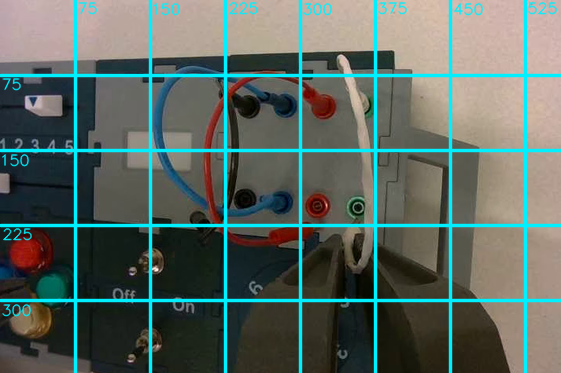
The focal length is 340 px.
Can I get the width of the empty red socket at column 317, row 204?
Roughly 1.5 cm
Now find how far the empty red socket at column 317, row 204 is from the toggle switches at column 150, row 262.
Roughly 11.5 cm
